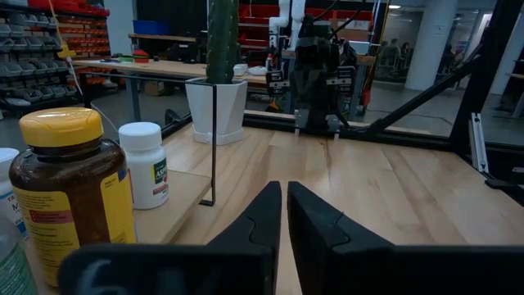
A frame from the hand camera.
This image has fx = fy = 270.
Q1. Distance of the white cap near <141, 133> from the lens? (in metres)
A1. It's roughly 0.279m from the lens.

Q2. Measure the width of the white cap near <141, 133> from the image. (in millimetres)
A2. Around 42mm across.

